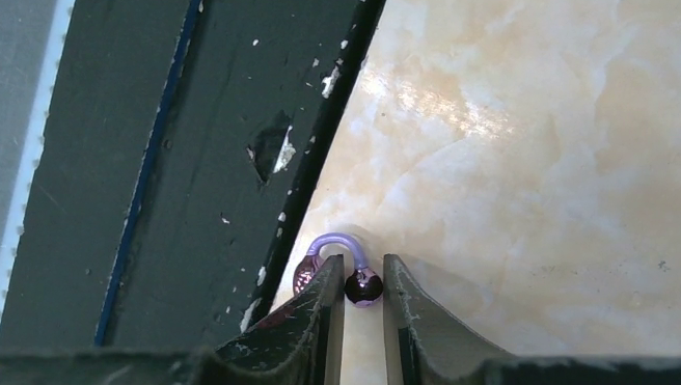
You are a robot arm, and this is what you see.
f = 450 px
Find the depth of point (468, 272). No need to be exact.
About 14cm.
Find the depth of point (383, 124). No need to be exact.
About 15cm.
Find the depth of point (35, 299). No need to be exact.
About 21cm.
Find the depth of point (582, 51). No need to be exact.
About 13cm.
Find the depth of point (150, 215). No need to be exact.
About 18cm.
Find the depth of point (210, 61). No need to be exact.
About 17cm.
